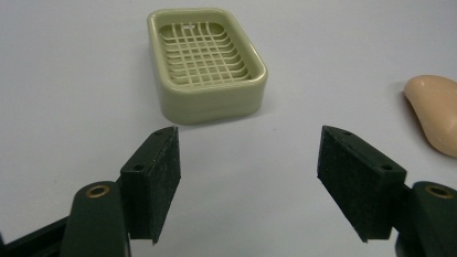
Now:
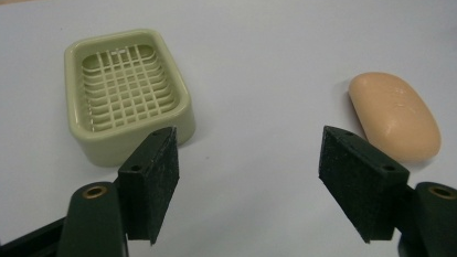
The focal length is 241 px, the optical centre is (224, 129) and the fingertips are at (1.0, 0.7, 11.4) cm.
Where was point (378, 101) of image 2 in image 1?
[439, 100]
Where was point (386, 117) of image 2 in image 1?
[449, 114]
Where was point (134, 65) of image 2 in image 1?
[205, 39]
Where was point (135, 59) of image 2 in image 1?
[205, 34]
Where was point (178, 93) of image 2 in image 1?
[253, 66]
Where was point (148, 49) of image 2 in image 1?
[217, 27]
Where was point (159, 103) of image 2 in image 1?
[232, 74]
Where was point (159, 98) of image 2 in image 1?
[232, 70]
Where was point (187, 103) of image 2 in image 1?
[263, 75]
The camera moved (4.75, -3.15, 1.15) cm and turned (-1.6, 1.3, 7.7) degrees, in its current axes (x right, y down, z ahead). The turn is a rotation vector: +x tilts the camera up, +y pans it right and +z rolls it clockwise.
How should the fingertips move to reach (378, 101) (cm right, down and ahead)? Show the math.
In image 1: (439, 100)
Lens distortion: small
Corrected for the turn = (439, 100) rotated by (1.6, -1.3, -7.7) degrees = (424, 66)
Parallax in x = 424 - 378 = 46 px
Pixels from centre = 424 - 224 = 200 px
Depth = (focal length * move right - pixels from centre * move ahead) / parallax = (241 * 4.75 - 200 * 1.15) / 46 = (1144.75 - 230) / 46 = 914.75 / 46 = 19.9 cm
Right of the camera: about 13.0 cm
Down from the camera: about -2.3 cm
Offset = (right, down, depth) - fingertips = (13.0, -2.3, 19.9) - (1.0, 0.7, 11.4) = (12.0, -3.0, 8.5) cm
Between the fingers? no
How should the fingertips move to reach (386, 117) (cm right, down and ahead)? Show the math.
In image 1: (449, 114)
Lens distortion: small
Corrected for the turn = (449, 114) rotated by (1.6, -1.3, -7.7) degrees = (435, 78)
Parallax in x = 435 - 386 = 49 px
Pixels from centre = 435 - 224 = 211 px
Depth = (focal length * move right - pixels from centre * move ahead) / parallax = (241 * 4.75 - 211 * 1.15) / 49 = (1144.75 - 242.65) / 49 = 902.1 / 49 = 18.4 cm
Right of the camera: about 12.6 cm
Down from the camera: about -0.9 cm
Offset = (right, down, depth) - fingertips = (12.6, -0.9, 18.4) - (1.0, 0.7, 11.4) = (11.6, -1.6, 7.0) cm
Between the fingers? no
